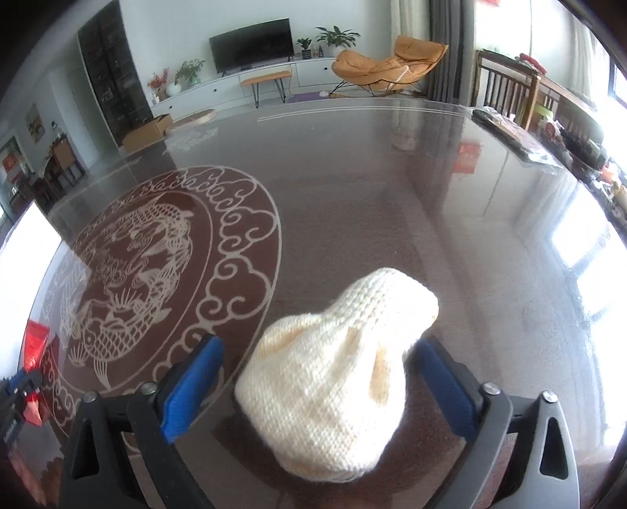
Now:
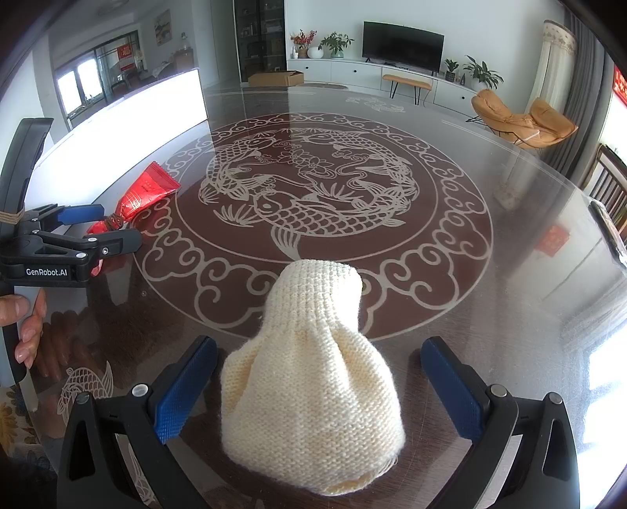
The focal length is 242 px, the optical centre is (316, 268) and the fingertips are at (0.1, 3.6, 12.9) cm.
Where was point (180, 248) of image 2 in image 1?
[63, 396]
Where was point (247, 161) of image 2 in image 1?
[79, 290]
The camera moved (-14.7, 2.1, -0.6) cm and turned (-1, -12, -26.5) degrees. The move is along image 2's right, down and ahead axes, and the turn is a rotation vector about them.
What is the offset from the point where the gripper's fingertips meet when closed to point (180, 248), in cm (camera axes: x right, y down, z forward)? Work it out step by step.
Match in image 1: (63, 396)
Lens distortion: too large to triangulate
Depth: about 16.9 cm
Right of the camera: about -10.6 cm
Down from the camera: about -1.6 cm
From the fingertips = (right, down, depth) - fingertips = (-10.6, -1.6, 16.9) - (0.1, 3.6, 12.9) = (-10.7, -5.2, 4.0) cm
Is that point where the fingertips would close? no
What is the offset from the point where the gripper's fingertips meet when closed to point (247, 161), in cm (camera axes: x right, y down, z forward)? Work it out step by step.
Match in image 1: (79, 290)
Lens distortion: too large to triangulate
Depth: about 24.4 cm
Right of the camera: about -7.7 cm
Down from the camera: about -12.0 cm
From the fingertips = (right, down, depth) - fingertips = (-7.7, -12.0, 24.4) - (0.1, 3.6, 12.9) = (-7.8, -15.6, 11.5) cm
Is that point where the fingertips would close? no
